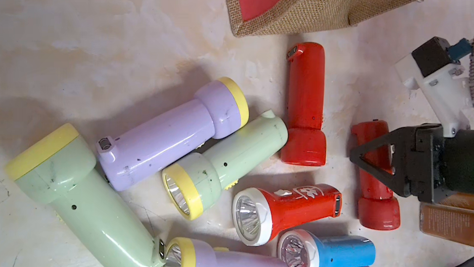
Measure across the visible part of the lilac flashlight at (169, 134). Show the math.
Real size ≈ 11.9 cm
Endpoints: (103, 169), (244, 96)
Size in the image = √((244 − 103)² + (169 − 96)²) = 159 px
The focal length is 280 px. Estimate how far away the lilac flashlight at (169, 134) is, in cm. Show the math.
Depth = focal length × real size ÷ size in the image = 280 × 11.9 ÷ 159 = 21.0 cm
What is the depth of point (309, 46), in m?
0.293
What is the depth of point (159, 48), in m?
0.247
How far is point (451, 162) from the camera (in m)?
0.264
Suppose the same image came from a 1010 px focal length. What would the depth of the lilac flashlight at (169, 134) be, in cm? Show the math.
Depth = focal length × real size ÷ size in the image = 1010 × 11.9 ÷ 159 = 75.6 cm
